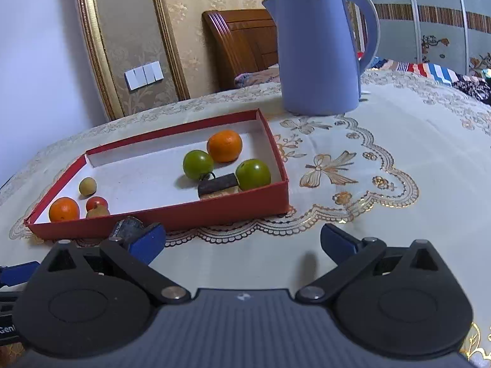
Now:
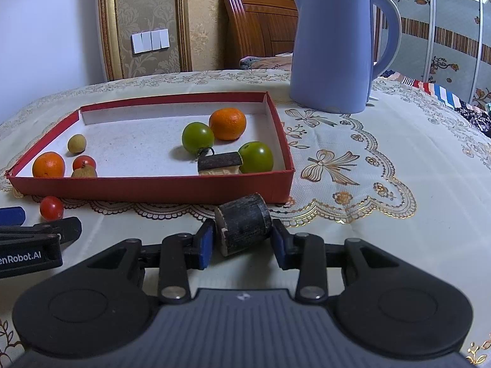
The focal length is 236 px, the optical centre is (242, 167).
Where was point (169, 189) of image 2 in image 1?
[175, 217]
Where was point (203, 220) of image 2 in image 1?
[211, 241]
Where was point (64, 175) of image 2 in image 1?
[80, 217]
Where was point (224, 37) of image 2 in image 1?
[215, 60]
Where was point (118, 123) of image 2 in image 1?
[124, 162]
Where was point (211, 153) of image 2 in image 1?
[212, 177]
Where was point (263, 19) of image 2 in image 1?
[249, 34]
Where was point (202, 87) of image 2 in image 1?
[198, 114]
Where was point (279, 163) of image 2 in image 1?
[276, 176]
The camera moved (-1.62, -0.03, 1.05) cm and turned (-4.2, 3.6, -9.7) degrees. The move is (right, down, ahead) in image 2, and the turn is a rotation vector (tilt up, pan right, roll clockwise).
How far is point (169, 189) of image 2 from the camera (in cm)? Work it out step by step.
Same point in image 1: (175, 217)
Lens distortion: small
Corrected for the turn = (175, 217) rotated by (4.2, -3.6, 9.7) degrees = (153, 187)
Parallax in x = 153 - 169 = -16 px
Pixels from centre = 153 - 242 = -89 px
Depth = (focal length * move right - pixels from centre * move ahead) / parallax = (236 * (-1.62) - (-89) * 1.05) / (-16) = (-382.32 - (-93.45)) / (-16) = -288.87 / (-16) = 18.1 cm
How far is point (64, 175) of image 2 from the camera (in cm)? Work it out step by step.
Same point in image 1: (80, 217)
Lens distortion: too large to triangulate
Depth ≈ 22.5 cm
